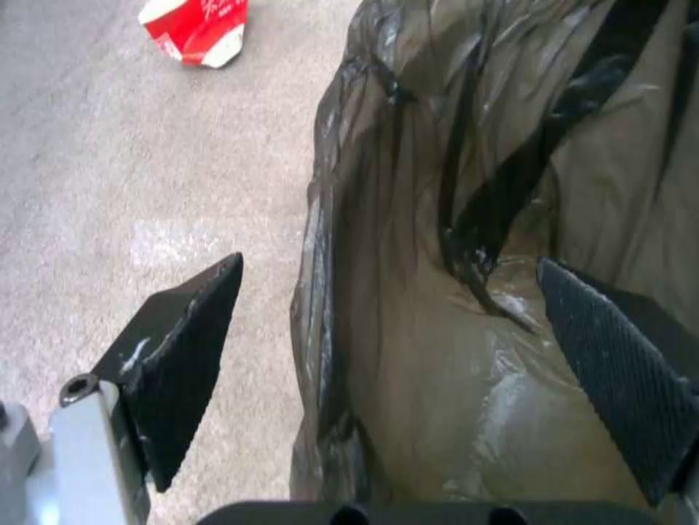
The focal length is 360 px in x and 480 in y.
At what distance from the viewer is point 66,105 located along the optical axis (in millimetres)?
471

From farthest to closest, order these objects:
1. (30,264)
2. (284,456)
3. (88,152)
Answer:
(88,152)
(30,264)
(284,456)

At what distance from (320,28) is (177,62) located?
0.20 metres

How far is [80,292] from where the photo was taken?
0.38 metres

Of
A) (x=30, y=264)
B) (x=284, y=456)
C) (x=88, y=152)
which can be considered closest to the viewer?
(x=284, y=456)

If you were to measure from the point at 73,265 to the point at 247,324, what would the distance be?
0.21 m

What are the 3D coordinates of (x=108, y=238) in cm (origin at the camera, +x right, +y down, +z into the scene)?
(-27.3, -2.4, 40.5)

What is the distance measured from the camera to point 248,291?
38.3cm

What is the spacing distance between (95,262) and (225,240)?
5.65 inches

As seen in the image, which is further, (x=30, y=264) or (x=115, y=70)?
(x=115, y=70)

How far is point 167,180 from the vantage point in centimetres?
43.0

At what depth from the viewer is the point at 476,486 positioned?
297 mm

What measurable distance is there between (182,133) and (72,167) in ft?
0.44

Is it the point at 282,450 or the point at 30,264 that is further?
the point at 30,264

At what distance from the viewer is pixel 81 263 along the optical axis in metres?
0.39

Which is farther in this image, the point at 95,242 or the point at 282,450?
the point at 95,242

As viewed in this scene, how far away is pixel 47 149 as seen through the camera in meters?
0.45

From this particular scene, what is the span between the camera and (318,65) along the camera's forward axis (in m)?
0.49

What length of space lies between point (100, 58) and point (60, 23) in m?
0.09

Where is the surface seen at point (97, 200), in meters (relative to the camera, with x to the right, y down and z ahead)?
(-0.299, -0.059, 0.422)

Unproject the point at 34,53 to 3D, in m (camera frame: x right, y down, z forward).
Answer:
(-0.443, -0.225, 0.501)

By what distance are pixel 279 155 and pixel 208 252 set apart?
0.12 metres

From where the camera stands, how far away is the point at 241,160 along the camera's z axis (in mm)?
439
